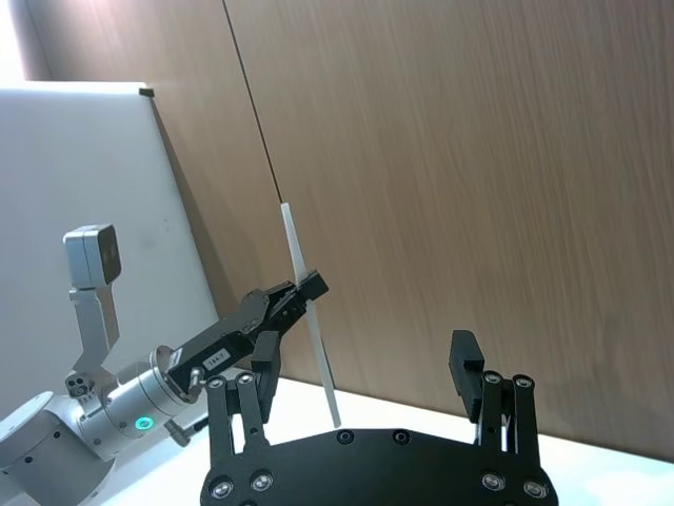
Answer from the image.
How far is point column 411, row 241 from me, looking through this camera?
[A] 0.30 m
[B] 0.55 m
[B]
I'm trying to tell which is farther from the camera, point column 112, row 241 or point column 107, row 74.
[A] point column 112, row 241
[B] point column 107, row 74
[B]
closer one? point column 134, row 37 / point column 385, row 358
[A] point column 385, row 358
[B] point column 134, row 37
[A]
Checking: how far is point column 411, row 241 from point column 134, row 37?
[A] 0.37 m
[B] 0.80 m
[B]
